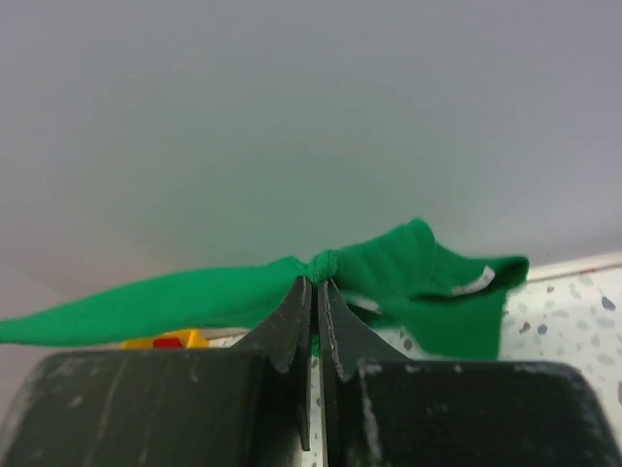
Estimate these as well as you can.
> Tell me whether the surface at column 404, row 374 is closer to the camera than the surface at column 559, row 227.
yes
> Tell me whether the surface at column 198, row 165 is closer to the camera than the surface at column 201, row 292.
no
> Tell me whether the surface at column 518, row 61 is closer to the camera than the surface at column 77, row 239.
yes
> Could you estimate how far the surface at column 408, row 45 is from the camera?
approximately 14 inches
> In three-dimensional space, how far apart are the surface at column 201, row 292 and the surface at column 408, row 45?
approximately 11 inches
